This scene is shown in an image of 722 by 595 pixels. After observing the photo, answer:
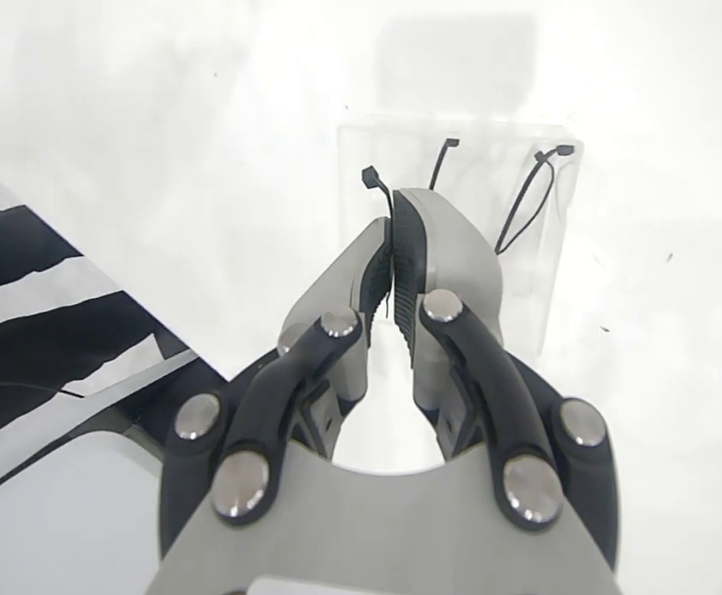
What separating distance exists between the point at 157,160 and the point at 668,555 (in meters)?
0.388

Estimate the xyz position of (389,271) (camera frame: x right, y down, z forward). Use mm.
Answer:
(9, -9, 122)

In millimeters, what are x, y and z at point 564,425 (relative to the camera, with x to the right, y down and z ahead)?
(36, 22, 72)

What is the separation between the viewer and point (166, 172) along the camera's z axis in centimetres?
24.1

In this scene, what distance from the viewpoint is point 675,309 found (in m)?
0.171

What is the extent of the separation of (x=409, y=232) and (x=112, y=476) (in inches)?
13.35

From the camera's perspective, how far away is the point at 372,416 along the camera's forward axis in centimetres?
28.5

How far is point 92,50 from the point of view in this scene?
0.214 m

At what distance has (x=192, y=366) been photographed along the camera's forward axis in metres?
0.618

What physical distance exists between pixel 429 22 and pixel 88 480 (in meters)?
0.383

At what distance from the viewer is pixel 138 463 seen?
0.358 meters

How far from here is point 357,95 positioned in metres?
0.173

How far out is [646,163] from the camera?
14.3 centimetres

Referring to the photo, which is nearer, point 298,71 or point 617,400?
point 298,71

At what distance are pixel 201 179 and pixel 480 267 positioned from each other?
0.649ft

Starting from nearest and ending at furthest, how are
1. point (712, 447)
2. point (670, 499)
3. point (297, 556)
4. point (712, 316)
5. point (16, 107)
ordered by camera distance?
point (297, 556), point (712, 316), point (712, 447), point (670, 499), point (16, 107)

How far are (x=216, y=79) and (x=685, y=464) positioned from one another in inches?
12.77

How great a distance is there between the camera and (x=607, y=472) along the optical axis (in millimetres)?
68

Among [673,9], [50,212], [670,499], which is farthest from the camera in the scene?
[50,212]

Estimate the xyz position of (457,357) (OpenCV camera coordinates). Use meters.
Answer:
(0.020, 0.011, 0.083)

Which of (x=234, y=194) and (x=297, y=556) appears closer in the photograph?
(x=297, y=556)

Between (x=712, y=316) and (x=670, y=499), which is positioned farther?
(x=670, y=499)

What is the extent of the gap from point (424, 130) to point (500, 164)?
0.130 feet
